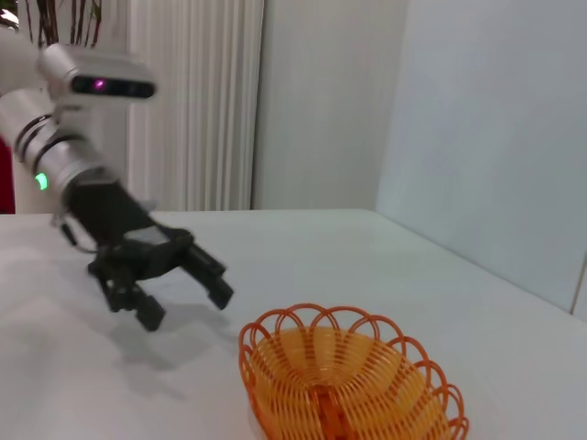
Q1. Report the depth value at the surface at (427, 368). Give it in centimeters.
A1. The surface at (427, 368) sits about 38.1 centimeters away.

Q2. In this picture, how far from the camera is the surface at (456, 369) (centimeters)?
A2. Somewhere near 44.4 centimeters.

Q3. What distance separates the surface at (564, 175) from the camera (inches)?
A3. About 23.0 inches.

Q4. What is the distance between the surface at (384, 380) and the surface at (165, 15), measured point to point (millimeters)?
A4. 1488 millimeters or so.

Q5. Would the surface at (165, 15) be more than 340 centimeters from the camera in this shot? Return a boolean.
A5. false

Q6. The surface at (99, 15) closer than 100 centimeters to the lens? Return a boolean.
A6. false

